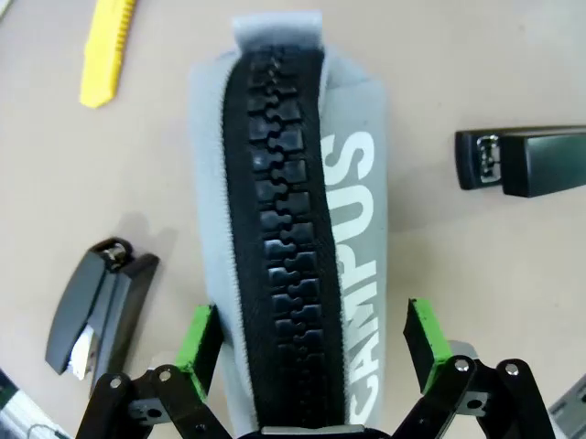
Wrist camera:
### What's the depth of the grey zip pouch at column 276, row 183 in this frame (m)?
Close to 0.087 m.

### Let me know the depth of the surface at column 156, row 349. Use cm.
19.6 cm or so.

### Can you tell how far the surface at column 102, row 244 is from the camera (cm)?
Around 16.3 cm.

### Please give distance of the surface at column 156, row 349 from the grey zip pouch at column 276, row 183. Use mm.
The distance is about 166 mm.

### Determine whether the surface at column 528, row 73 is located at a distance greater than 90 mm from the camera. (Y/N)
Y

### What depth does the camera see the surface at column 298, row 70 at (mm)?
Depth: 89 mm.

